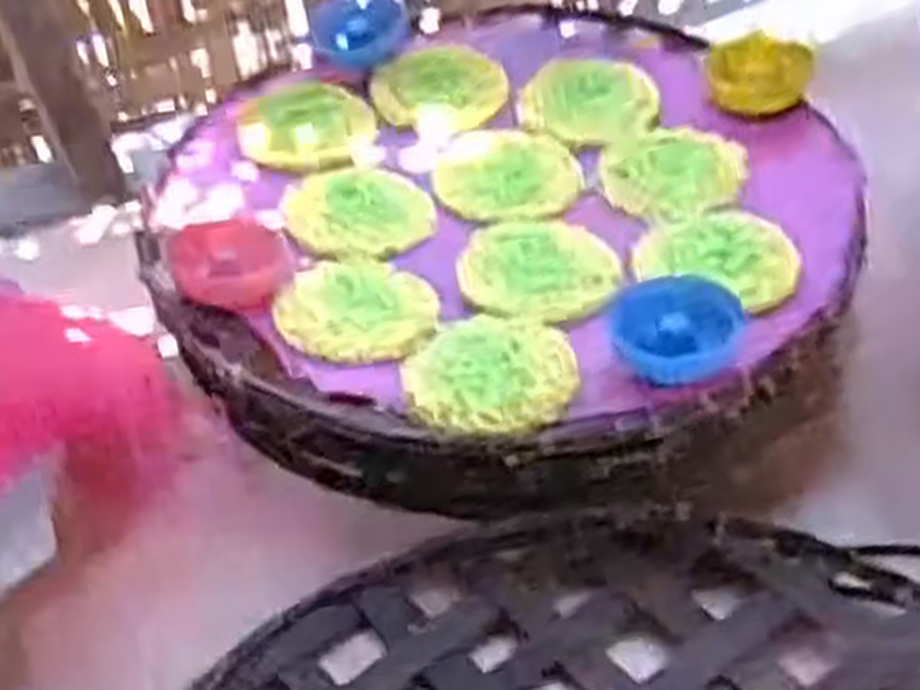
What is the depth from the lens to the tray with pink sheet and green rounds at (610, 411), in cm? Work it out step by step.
Edges: (138, 260), (865, 260)
True size across the line of sight: about 39.4 cm
Apparent size = 865 - 138 = 727 px
Focal length: about 1300 px
Depth = focal length * true size / apparent size = 1300 * 39.4 / 727 = 70.5 cm
